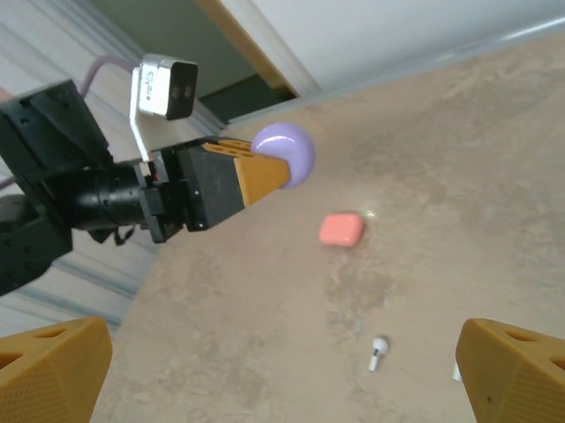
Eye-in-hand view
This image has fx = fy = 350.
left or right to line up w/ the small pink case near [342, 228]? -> right
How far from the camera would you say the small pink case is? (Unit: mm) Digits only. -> 447
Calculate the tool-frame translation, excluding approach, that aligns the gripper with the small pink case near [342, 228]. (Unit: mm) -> 73 to the right, 144 down
